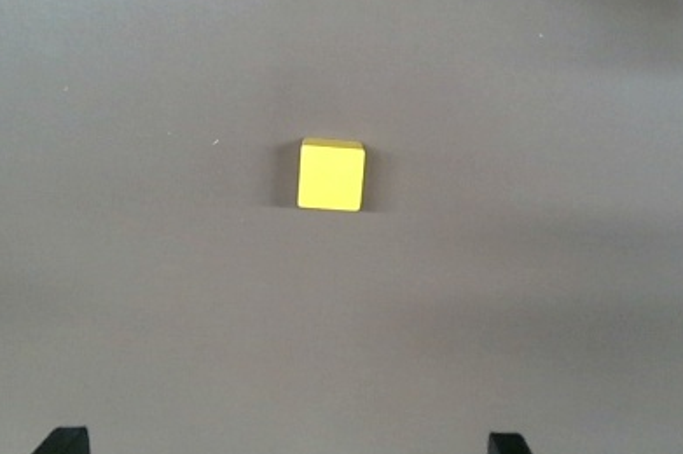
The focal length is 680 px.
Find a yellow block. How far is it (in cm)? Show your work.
Location: (332, 165)
Edge pixels: (329, 208), (334, 140)
Span in the image = √((334 - 329)² + (208 - 140)²) = 68 px
Physical span ≈ 5.4 cm
Distance = focal length × physical span / span in the image = 680 × 5.4 / 68 = 54.0 cm
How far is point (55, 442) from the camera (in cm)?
13.7
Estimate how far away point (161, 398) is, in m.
0.62
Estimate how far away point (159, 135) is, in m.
0.57
